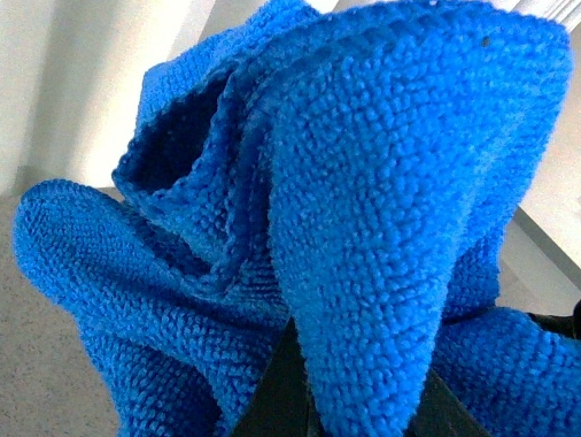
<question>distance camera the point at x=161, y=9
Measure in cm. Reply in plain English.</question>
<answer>The depth is 42.5 centimeters.</answer>
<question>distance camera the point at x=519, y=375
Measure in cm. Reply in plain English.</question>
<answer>The depth is 9.0 centimeters.</answer>
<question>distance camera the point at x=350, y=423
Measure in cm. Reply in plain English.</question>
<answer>The depth is 6.4 centimeters.</answer>
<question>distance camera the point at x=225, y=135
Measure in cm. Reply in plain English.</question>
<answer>The depth is 7.9 centimeters.</answer>
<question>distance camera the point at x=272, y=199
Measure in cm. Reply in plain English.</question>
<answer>The depth is 7.6 centimeters.</answer>
